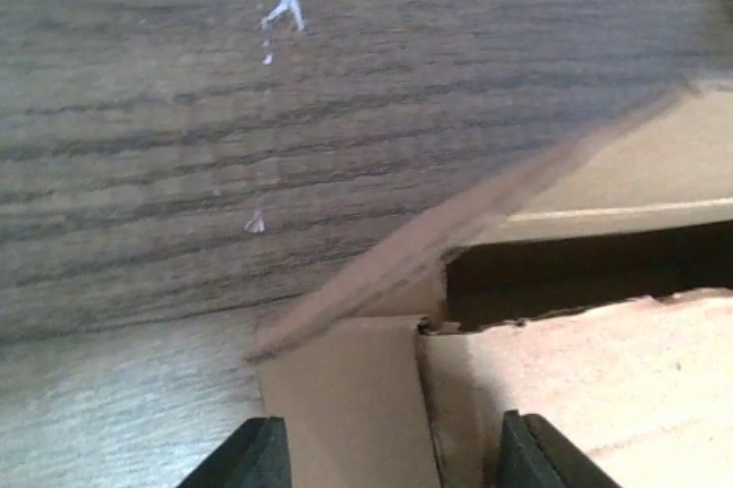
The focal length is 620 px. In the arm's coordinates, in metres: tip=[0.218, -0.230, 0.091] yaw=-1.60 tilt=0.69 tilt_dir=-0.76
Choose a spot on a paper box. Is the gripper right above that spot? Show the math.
Paper box: at (706, 300)
Going straight down, the gripper lands at: (382, 444)
Offset right in the image: about 0.061 m
Offset up in the image: about 0.021 m
Image right, in the arm's axes = (cos(yaw), sin(yaw)) = (cos(-1.60), sin(-1.60)) = (-0.029, -1.000)
Image up, in the arm's axes = (-sin(yaw), cos(yaw)) = (1.000, -0.029)
Move = offset right * image right + offset up * image up = 0.061 * (-0.029, -1.000) + 0.021 * (1.000, -0.029) = (0.019, -0.062) m
Goal = tip + move = (0.218, -0.230) + (0.019, -0.062) = (0.237, -0.292) m
Length of the move = sqrt(0.019^2 + (-0.062)^2) = 0.065 m
Lined up (within 0.02 m)? 0.065 >= 0.02, so no
